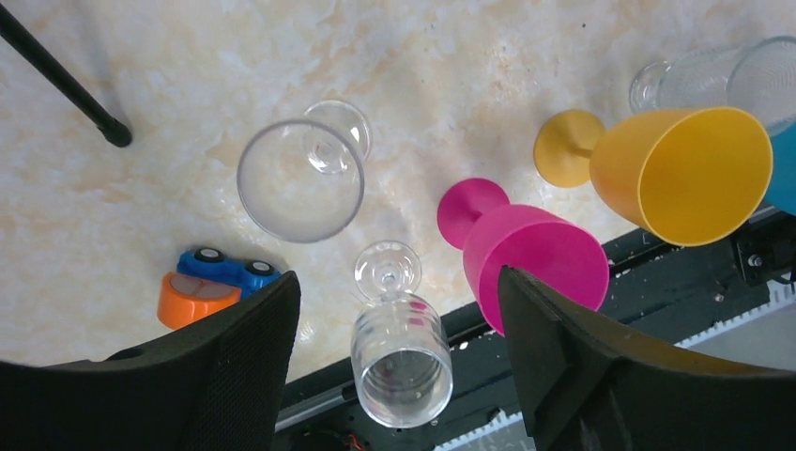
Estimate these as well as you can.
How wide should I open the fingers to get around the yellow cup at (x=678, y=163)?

7.7 centimeters

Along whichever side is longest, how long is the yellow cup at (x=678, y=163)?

17.9 centimeters

